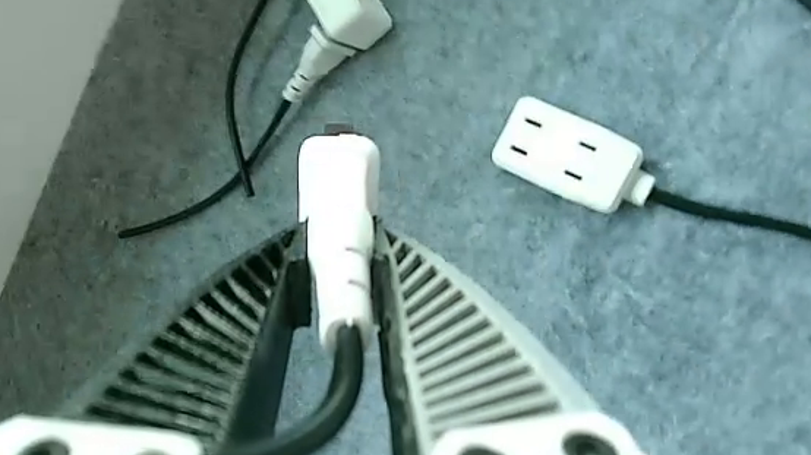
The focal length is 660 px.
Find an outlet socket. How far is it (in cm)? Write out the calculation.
Position in the image: (568, 155)
Edge pixels: (506, 125), (648, 194)
Size in pixels = √((648 − 506)² + (194 − 125)²) = 158 px
Actual size ≈ 5.7 cm
Depth = focal length × actual size / size in pixels = 660 × 5.7 / 158 = 23.8 cm
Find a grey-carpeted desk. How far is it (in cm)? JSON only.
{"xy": [703, 351], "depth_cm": 23.7}
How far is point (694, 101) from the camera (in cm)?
24.7
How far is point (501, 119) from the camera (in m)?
0.278
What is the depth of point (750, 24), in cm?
24.1
